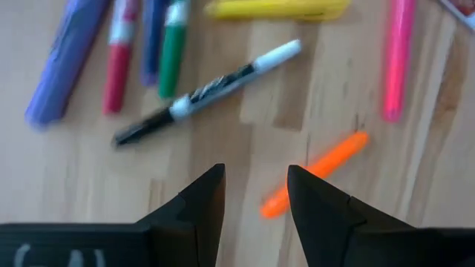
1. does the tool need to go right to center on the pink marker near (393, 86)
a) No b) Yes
b) Yes
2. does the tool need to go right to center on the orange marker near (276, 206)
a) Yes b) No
a) Yes
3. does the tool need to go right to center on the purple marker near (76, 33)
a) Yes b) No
b) No
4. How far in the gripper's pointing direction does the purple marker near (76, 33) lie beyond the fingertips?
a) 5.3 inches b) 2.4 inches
b) 2.4 inches
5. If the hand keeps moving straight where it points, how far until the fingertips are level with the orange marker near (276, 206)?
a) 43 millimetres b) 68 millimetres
a) 43 millimetres
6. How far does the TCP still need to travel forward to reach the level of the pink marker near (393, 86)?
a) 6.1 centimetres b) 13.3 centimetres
a) 6.1 centimetres
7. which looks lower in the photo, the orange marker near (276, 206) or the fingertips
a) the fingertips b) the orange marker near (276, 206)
b) the orange marker near (276, 206)
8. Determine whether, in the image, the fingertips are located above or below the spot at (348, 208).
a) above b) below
a) above
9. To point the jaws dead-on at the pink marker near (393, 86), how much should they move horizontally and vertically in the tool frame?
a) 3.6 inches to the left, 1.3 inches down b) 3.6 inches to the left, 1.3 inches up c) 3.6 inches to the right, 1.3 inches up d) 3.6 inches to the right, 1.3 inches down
c) 3.6 inches to the right, 1.3 inches up
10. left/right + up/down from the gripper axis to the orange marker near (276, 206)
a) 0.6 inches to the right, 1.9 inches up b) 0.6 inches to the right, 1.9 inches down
b) 0.6 inches to the right, 1.9 inches down
